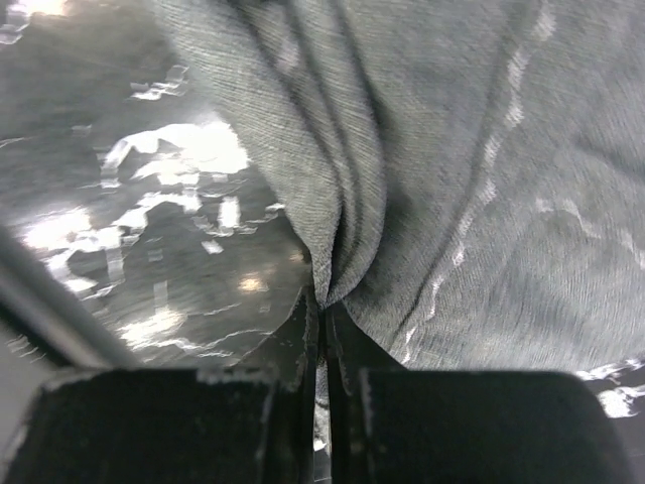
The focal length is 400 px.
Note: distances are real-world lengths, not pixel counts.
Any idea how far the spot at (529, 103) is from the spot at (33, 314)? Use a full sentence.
The straight-line distance between the spot at (529, 103) and the spot at (33, 314) is 21.8 cm.
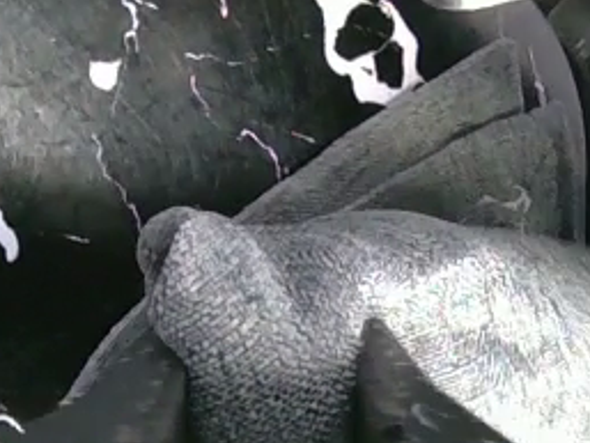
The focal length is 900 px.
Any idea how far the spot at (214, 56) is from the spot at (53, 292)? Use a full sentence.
The straight-line distance between the spot at (214, 56) and the spot at (53, 292) is 5.4 cm.
